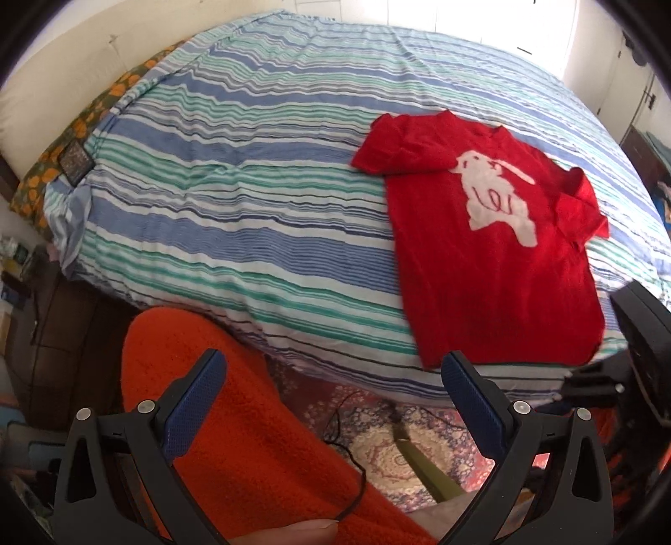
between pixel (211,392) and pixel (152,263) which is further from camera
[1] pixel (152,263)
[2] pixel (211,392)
[1] pixel (152,263)
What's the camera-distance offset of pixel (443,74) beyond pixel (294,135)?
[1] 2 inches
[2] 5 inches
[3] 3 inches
[2] 5 inches
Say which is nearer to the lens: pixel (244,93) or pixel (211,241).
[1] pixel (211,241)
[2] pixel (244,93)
[1] pixel (211,241)
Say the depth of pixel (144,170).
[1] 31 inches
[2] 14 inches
[2] 14 inches
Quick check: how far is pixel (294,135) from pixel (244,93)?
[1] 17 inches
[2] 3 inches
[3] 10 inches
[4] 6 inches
[3] 10 inches
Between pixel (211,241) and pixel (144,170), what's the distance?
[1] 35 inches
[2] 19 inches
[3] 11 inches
[3] 11 inches
